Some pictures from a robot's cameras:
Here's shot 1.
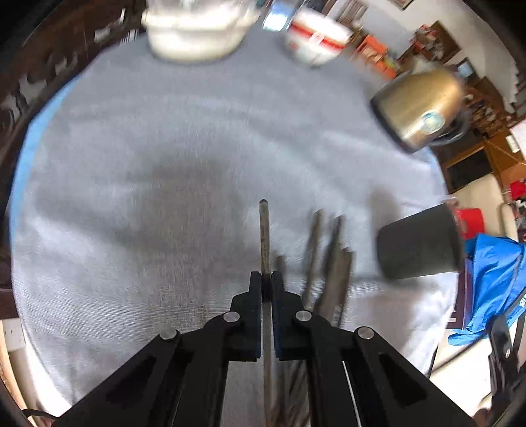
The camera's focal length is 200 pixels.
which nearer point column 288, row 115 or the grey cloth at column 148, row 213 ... the grey cloth at column 148, row 213
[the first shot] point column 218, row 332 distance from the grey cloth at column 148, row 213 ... 12.6 centimetres
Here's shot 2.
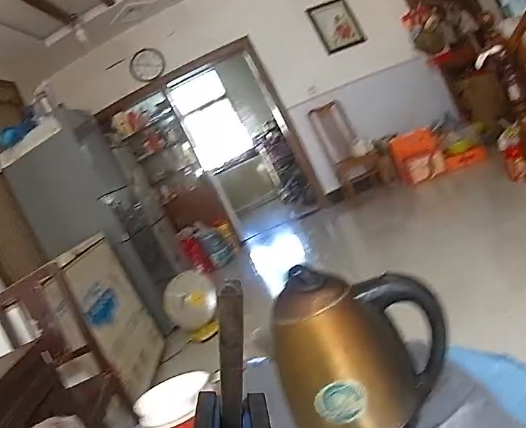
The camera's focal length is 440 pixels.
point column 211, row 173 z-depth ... 488.1 centimetres
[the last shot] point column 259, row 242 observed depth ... 447.5 centimetres
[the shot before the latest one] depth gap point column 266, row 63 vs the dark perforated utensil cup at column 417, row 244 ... 9.6 centimetres
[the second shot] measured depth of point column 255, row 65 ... 447.6 centimetres
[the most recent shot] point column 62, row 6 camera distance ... 315.6 centimetres
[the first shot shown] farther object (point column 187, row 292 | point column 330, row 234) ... point column 330, row 234
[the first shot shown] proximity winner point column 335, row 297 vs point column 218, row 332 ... point column 218, row 332
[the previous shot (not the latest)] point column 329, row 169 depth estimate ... 22.5 centimetres
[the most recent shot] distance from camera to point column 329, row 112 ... 446.1 centimetres
